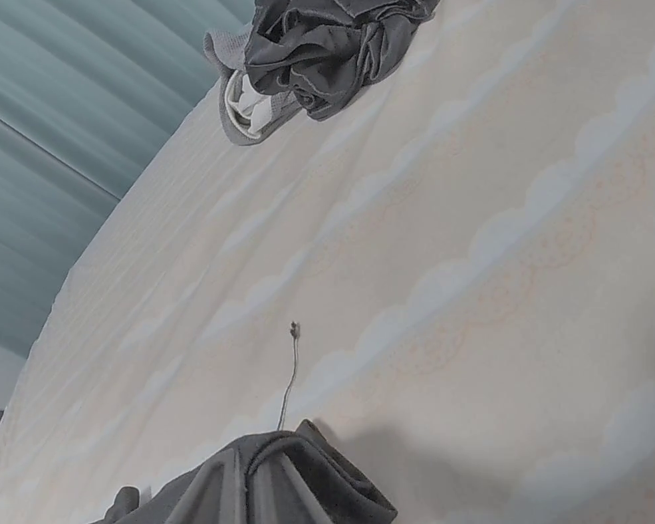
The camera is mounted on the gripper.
the depth at point (369, 514) (millimeters)? -> 93 millimeters
From where this photo was taken, how far away is point (68, 69) (millimeters)? -> 1073 millimeters
Point (320, 94): less than 370 millimeters from camera? Write 1 for yes and 0 for no. -> 1
